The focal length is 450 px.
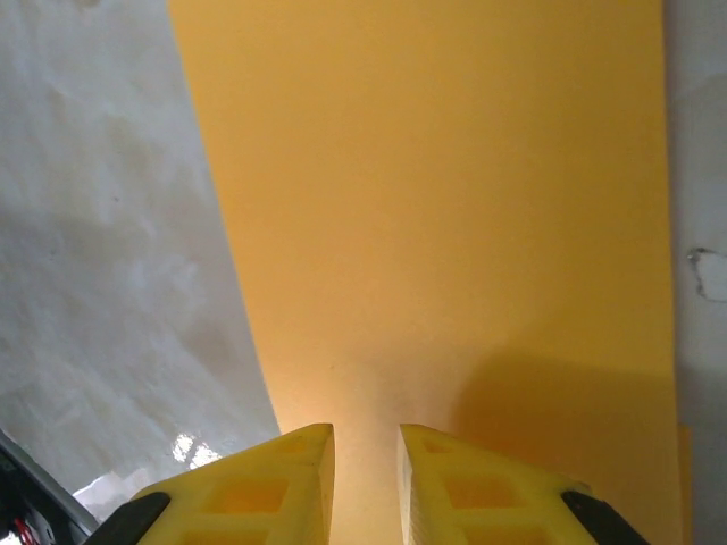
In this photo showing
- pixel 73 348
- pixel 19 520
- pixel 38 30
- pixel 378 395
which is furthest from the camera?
pixel 19 520

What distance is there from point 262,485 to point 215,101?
8.7 cm

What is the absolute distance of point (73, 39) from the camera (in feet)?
0.444

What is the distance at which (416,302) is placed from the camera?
0.092 m

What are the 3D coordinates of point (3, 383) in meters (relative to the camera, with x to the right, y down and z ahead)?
(-0.249, 0.073, 0.306)

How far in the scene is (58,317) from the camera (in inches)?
8.31

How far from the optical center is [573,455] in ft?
0.268

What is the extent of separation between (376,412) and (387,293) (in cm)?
3.2

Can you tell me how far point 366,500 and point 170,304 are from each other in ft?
0.287

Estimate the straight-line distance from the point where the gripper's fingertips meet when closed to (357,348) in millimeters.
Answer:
22

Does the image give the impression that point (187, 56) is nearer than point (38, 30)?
Yes

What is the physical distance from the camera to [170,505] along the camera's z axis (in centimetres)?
6.1

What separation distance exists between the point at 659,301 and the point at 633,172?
0.79 inches

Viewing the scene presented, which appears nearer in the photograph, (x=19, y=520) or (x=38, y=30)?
(x=38, y=30)

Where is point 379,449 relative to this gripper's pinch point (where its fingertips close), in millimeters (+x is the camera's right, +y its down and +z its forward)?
(3, 7, 17)

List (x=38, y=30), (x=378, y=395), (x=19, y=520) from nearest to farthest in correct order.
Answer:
1. (x=378, y=395)
2. (x=38, y=30)
3. (x=19, y=520)

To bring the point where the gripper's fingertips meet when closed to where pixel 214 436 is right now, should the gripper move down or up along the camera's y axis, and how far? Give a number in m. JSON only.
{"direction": "down", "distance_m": 0.022}

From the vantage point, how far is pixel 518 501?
64 millimetres

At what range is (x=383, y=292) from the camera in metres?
0.095

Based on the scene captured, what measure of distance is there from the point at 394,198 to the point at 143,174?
89 millimetres

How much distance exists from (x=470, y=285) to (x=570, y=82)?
0.121 feet

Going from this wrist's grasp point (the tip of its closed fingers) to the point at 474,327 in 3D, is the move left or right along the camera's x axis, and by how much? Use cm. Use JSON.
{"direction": "right", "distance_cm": 2.1}

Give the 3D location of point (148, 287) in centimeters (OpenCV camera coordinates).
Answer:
(-7.5, 0.4, 15.4)

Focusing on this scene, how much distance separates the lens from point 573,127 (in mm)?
66

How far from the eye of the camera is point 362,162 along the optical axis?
0.291ft

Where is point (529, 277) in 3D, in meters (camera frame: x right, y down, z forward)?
(0.029, 0.000, 0.077)

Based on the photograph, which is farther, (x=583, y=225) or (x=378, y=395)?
(x=378, y=395)
